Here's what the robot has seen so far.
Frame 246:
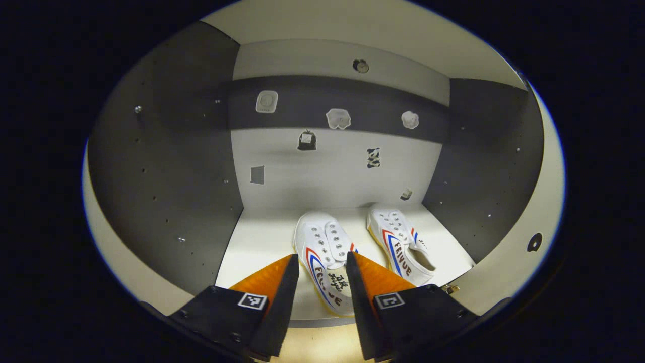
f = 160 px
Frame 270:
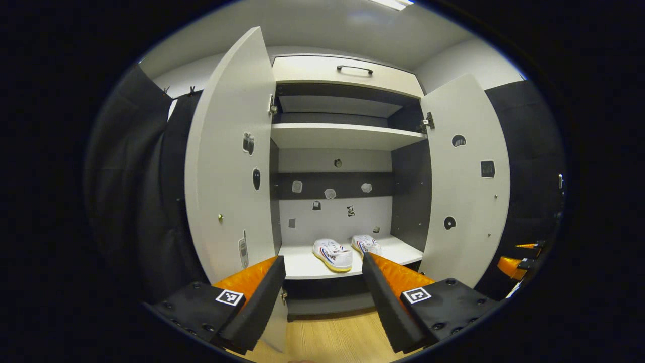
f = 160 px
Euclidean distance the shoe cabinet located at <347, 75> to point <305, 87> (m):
0.134
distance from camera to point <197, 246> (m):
0.103
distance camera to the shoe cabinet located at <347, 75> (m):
0.370
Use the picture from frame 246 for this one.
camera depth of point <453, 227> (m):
0.292
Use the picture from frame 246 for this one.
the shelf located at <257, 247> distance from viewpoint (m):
0.263
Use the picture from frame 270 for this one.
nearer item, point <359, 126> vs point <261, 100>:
point <261, 100>
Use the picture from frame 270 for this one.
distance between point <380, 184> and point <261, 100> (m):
0.610
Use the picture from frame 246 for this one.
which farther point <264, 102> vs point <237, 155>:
point <237, 155>
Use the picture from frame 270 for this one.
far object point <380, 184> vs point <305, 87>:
point <380, 184>
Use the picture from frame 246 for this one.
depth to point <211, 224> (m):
0.203
